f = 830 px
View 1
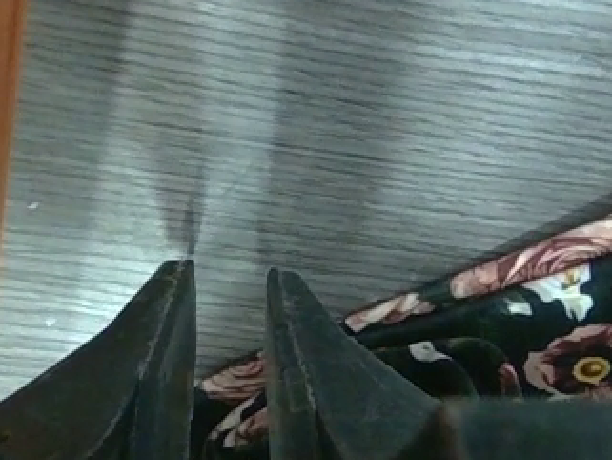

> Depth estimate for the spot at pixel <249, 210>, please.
148 mm
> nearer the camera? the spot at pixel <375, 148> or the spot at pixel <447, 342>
The spot at pixel <375, 148>
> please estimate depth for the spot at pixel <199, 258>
155 mm
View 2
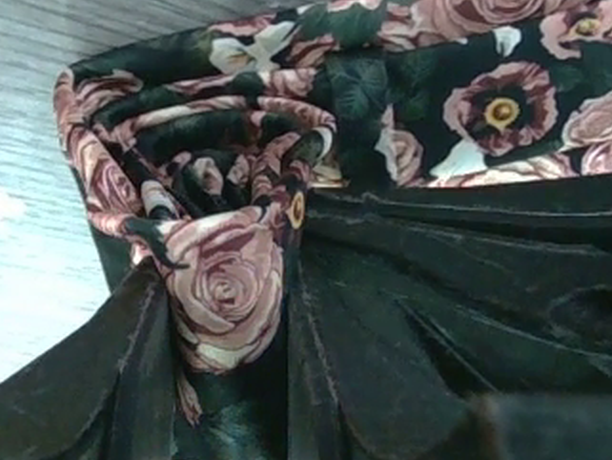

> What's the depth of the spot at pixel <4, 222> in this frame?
190 mm
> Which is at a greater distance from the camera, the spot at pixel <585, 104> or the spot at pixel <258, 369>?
The spot at pixel <585, 104>
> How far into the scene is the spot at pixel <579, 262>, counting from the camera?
119 mm
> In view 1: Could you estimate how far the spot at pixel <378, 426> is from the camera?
77 mm
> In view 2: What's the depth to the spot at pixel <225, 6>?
164 mm
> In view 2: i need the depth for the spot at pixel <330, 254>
146 mm
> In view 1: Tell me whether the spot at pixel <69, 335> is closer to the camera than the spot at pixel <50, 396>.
No
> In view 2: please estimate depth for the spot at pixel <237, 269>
120 mm
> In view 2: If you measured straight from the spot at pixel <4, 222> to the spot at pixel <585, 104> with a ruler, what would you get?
134 mm
